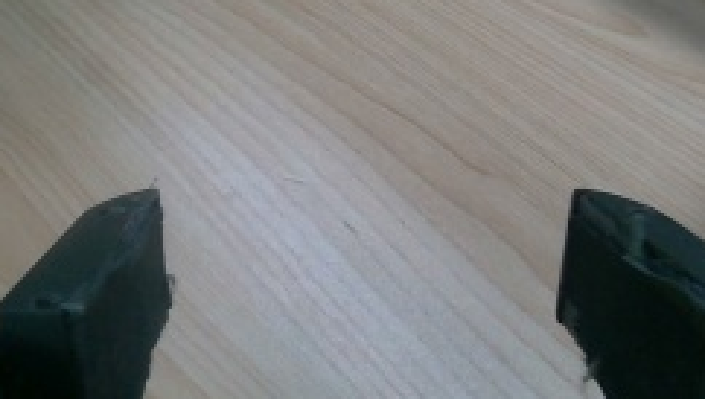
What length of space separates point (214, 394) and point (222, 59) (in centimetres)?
12.6

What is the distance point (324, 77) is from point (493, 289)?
9.9 cm

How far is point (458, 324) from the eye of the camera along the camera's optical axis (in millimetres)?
192

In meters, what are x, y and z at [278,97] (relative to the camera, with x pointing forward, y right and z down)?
(0.231, -0.028, -0.037)

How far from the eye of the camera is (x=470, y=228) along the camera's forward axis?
0.681ft

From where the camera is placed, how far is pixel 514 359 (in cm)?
18.7

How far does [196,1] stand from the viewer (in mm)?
254

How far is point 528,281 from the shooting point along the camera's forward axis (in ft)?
0.65

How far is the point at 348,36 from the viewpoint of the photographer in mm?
247

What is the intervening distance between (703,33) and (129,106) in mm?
221

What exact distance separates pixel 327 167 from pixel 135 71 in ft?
0.28

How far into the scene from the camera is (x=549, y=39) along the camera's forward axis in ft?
0.82

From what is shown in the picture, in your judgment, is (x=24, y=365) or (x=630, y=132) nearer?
(x=24, y=365)

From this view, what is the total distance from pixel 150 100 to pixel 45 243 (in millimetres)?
64

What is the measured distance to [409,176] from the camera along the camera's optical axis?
0.22 metres

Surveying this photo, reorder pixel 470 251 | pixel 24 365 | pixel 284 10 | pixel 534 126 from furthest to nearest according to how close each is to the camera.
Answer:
pixel 284 10 → pixel 534 126 → pixel 470 251 → pixel 24 365

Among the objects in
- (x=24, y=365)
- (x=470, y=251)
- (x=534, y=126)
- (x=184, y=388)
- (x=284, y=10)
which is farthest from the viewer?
(x=284, y=10)

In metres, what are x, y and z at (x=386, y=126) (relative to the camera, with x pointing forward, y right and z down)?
(0.226, 0.011, -0.026)

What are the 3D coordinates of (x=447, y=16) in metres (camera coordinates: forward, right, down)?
(0.254, 0.037, -0.073)

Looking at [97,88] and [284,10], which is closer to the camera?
[97,88]

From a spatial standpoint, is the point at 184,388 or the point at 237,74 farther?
the point at 237,74

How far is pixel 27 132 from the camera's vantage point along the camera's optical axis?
0.22 m

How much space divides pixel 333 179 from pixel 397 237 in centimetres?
3.0
